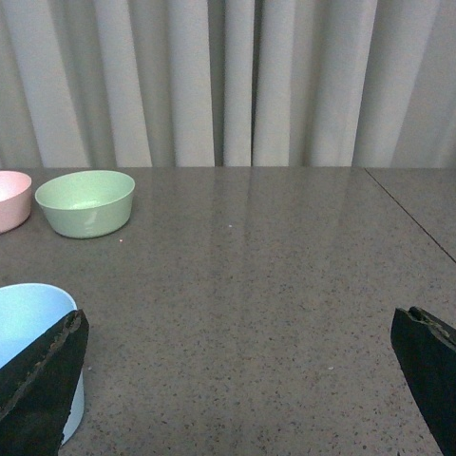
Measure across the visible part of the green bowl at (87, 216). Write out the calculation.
Physical size ≈ 9.9 cm
Edge pixels: (42, 208), (131, 200)
Size in pixels = sqrt((131 - 42)^2 + (208 - 200)^2) = 89 px
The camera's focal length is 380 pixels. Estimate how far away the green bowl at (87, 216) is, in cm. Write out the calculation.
Depth = focal length * physical size / size in pixels = 380 * 9.9 / 89 = 42.3 cm
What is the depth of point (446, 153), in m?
0.659
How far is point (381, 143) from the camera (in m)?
0.636
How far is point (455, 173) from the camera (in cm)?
61.3
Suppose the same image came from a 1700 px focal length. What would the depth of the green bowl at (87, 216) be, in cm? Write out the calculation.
Depth = focal length * physical size / size in pixels = 1700 * 9.9 / 89 = 189.1 cm
